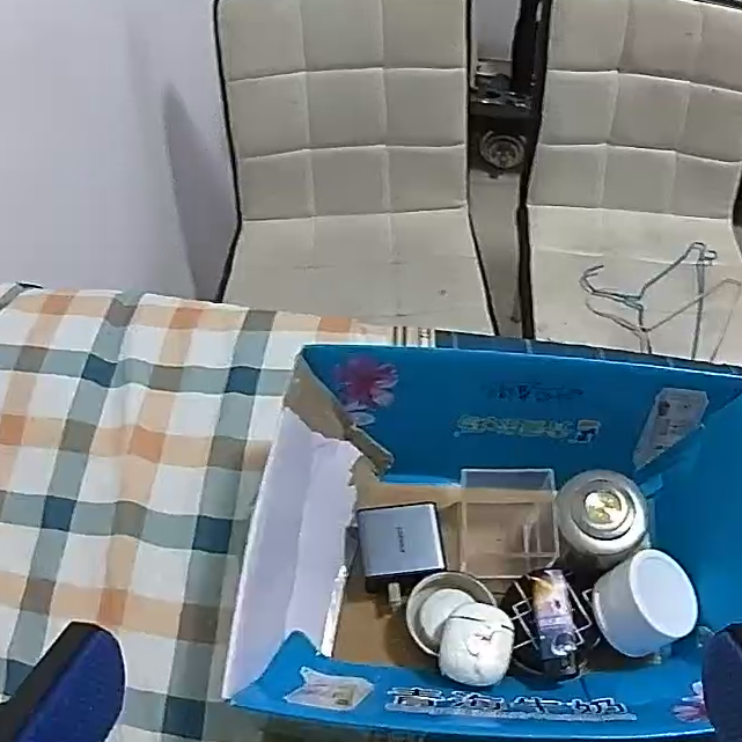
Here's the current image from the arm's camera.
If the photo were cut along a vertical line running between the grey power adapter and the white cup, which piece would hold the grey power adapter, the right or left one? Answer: Left
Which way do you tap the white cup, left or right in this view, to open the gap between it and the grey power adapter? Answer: Right
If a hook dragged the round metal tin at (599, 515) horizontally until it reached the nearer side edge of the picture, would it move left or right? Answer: Right
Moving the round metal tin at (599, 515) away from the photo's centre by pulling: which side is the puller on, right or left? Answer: Right
